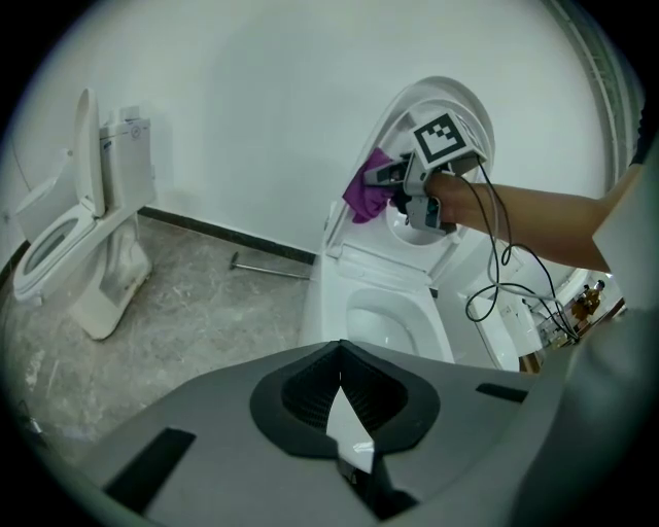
### Relative to the camera, is the point at (416, 277) nearer than the point at (337, 194)?
yes

### Between the point at (206, 160) and the point at (337, 232), which is further from where the shot was taken?
The point at (206, 160) is the farther one.

### How far does the point at (350, 327) lie from the point of view of this shot (centimetres)?
49.7 centimeters or so.

